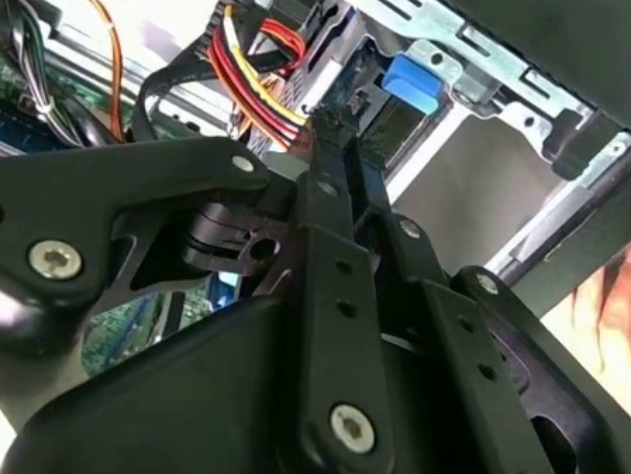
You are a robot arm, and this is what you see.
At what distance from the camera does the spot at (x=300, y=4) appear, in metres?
About 0.134 metres.

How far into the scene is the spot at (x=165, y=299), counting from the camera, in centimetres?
About 35.4 centimetres.

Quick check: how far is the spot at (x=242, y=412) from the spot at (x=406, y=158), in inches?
About 5.0 inches.

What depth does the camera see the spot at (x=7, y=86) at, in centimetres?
About 29.9 centimetres.

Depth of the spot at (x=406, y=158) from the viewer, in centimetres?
About 18.0 centimetres.

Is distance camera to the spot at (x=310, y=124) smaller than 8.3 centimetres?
No.

